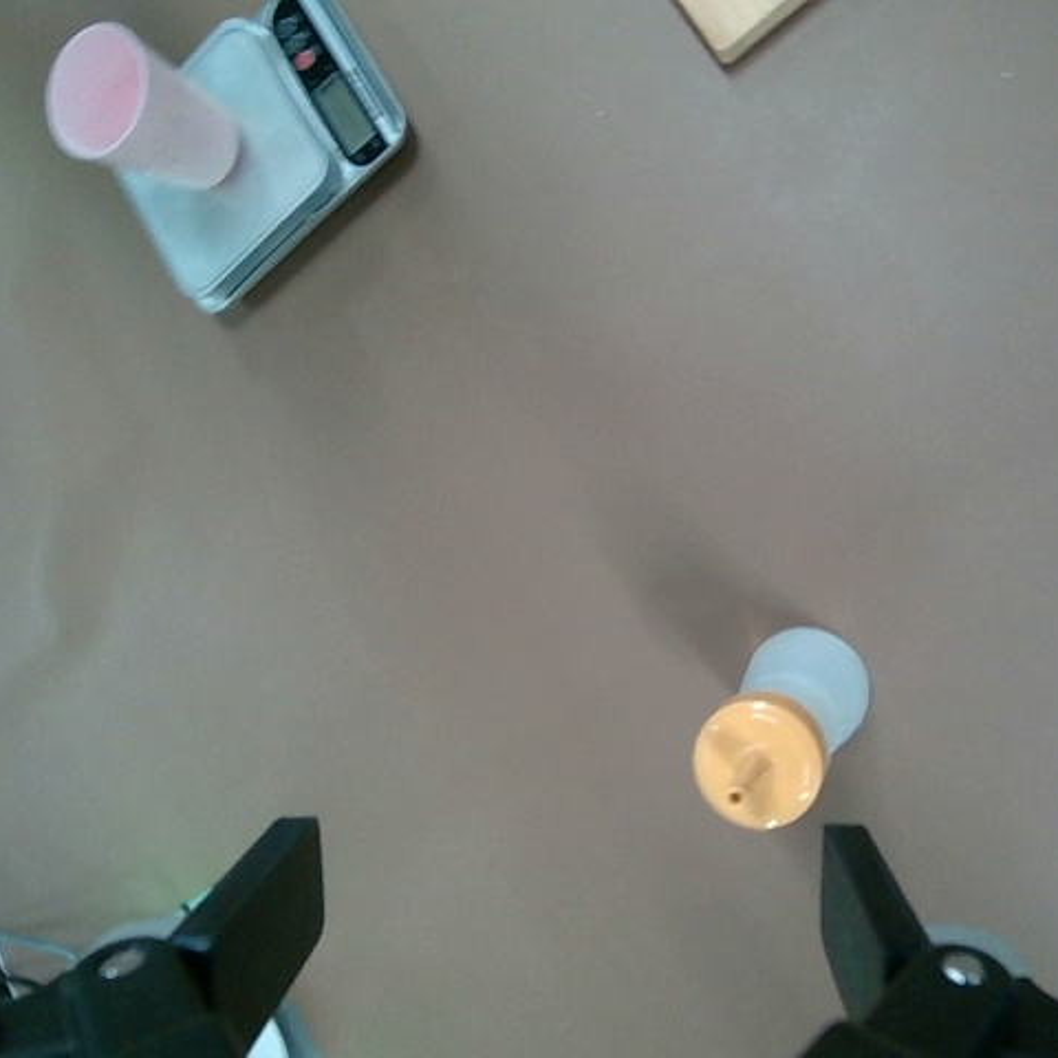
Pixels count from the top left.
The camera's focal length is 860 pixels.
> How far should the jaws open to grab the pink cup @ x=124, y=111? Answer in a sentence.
The estimated width of the pink cup @ x=124, y=111 is 7.2 centimetres.
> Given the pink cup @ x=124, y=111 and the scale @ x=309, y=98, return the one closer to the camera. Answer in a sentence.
Checking the pink cup @ x=124, y=111 against the scale @ x=309, y=98, the one with less depth is the pink cup.
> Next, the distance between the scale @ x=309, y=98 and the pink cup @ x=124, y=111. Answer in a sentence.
The Euclidean distance from the scale @ x=309, y=98 to the pink cup @ x=124, y=111 measures 11.9 centimetres.
